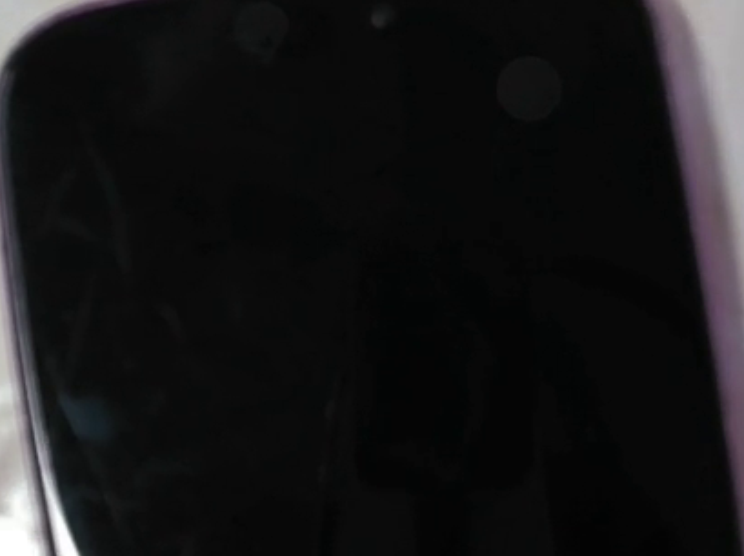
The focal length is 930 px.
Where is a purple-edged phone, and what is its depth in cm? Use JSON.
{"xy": [372, 397], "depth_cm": 8.9}
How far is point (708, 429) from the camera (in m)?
0.09
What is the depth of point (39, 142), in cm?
9.2
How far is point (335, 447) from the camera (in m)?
0.09
